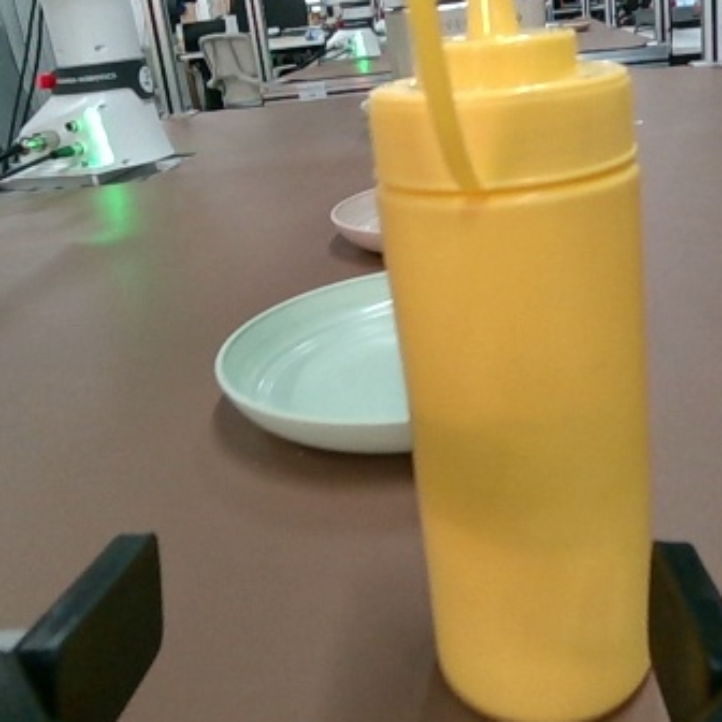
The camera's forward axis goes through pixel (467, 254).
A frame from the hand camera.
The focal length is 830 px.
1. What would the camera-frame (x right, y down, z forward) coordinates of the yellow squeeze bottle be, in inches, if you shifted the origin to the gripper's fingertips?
(0.7, -3.0, 0.0)
